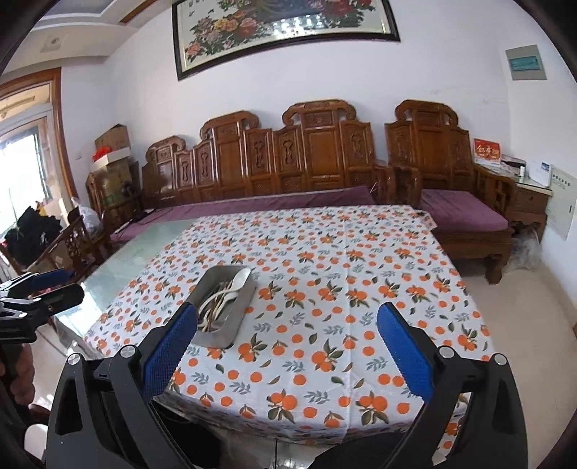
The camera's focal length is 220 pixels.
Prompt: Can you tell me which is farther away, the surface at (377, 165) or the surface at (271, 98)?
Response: The surface at (271, 98).

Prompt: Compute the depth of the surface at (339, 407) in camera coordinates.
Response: 0.259m.

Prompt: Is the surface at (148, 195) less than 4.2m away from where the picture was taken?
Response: Yes.

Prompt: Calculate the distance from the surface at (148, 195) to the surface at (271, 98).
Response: 1.513m.

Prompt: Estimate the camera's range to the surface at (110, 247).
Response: 1.558m.

